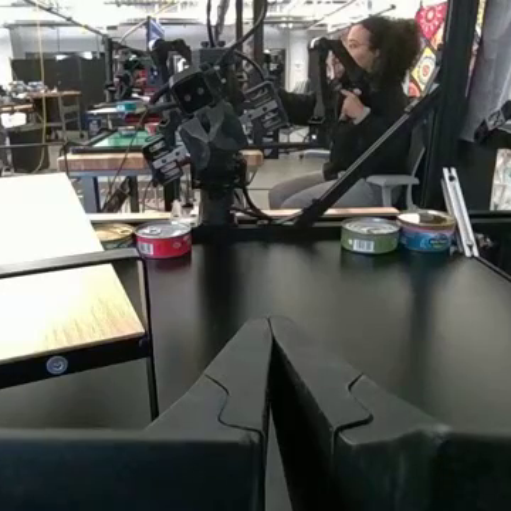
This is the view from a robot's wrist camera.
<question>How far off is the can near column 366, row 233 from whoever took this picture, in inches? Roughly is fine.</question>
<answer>Estimated at 27 in.</answer>
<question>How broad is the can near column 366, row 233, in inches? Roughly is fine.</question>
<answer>About 3 in, judging by the image.</answer>
